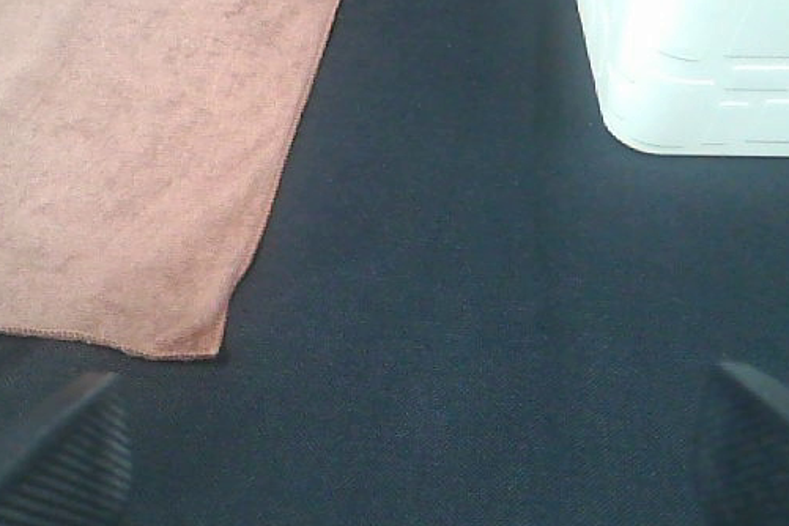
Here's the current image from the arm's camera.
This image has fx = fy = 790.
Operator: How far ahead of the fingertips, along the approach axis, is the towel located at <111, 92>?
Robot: ~40.3 centimeters
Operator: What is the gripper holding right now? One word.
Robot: Nothing
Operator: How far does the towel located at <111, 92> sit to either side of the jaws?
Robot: Left 18.1 centimeters
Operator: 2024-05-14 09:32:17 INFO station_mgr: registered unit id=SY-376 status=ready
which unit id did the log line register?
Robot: SY-376
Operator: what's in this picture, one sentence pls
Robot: A wrist-camera view of a dark blue surface with a pinkish cloth on the left, a white plastic object at the top right and two open gripper fingers at the bottom.
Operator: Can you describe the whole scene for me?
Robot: A pinkish-orange cloth with a stitched edge lies at the left on a dark blue fabric-like surface. Part of a white, round-cornered plastic item, maybe a bin or tray, shows at the top right. Two dark ribbed gripper fingers poke in at the bottom corners, with nothing between them.
